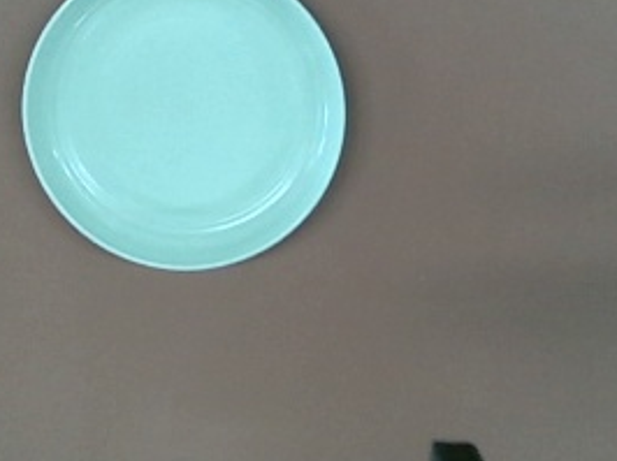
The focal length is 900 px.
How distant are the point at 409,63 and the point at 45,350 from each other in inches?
12.28

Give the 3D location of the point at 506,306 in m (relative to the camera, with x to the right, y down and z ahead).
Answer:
(0.130, 0.049, 0.615)

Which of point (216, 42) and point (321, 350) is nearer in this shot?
point (216, 42)

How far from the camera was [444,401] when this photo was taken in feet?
2.084

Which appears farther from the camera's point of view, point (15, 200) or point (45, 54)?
point (15, 200)

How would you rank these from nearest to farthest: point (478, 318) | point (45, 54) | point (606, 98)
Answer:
point (45, 54)
point (606, 98)
point (478, 318)

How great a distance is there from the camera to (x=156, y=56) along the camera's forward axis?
55.0 centimetres

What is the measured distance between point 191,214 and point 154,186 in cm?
3.0

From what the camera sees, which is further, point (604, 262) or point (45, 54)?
point (604, 262)

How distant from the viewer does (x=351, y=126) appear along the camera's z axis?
1.882ft

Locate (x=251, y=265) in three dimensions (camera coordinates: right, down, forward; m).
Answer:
(-0.038, 0.022, 0.601)

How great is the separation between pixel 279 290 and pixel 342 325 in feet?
0.159

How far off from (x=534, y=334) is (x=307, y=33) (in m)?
0.255

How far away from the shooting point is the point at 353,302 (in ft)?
2.003

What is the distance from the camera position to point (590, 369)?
0.631 m

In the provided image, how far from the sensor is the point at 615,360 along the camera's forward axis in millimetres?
629

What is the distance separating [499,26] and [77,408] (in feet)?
1.253

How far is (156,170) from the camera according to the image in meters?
0.573

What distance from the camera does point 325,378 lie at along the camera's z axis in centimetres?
62.7

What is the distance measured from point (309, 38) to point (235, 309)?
191 mm

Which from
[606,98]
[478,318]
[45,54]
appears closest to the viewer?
[45,54]

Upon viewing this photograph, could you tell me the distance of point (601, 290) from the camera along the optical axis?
61.4cm

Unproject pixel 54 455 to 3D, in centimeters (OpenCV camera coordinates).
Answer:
(-18.0, 15.8, 63.9)
